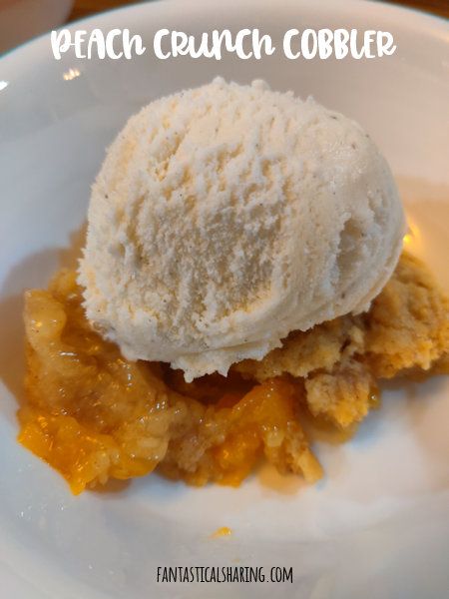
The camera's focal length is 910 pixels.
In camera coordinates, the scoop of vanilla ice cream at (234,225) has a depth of 17 cm.
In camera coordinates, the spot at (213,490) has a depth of 19 cm.
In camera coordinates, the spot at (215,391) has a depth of 19 cm.
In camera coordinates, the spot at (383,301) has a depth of 19 cm.
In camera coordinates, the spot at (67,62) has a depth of 21 cm.
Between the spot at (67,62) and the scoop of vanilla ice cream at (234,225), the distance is 7 cm.
